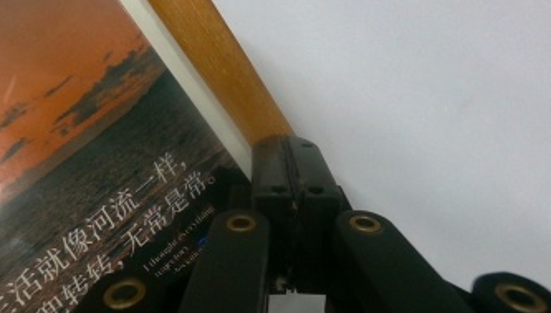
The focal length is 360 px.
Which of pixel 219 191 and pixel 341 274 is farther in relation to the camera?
pixel 219 191

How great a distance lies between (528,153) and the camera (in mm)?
160

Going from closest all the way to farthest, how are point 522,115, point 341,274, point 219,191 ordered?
point 341,274
point 219,191
point 522,115

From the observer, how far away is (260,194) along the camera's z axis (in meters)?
0.078

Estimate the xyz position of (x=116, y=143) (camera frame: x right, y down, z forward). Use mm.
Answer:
(-39, -3, 86)

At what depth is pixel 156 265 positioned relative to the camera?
0.283 feet

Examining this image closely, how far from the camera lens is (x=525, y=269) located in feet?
0.457

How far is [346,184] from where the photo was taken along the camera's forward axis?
0.143 meters

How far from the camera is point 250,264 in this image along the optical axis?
0.060 metres

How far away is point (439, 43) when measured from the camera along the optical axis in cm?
17.9

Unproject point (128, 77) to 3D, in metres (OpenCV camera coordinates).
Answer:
(-0.037, -0.020, 0.088)

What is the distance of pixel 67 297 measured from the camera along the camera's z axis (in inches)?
3.11

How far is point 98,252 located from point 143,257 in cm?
1.0

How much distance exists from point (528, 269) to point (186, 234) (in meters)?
0.127

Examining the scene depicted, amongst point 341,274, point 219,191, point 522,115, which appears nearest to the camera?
point 341,274

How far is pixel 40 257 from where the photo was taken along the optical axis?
0.256 ft

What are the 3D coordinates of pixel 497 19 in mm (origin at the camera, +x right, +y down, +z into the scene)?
(113, -71, 192)

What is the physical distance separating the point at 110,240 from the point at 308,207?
0.157 ft

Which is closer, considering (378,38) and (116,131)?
(116,131)

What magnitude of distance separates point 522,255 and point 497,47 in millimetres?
101

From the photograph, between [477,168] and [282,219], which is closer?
[282,219]

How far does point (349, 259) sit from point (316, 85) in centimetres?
10.6

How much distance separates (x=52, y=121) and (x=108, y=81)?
0.053 ft
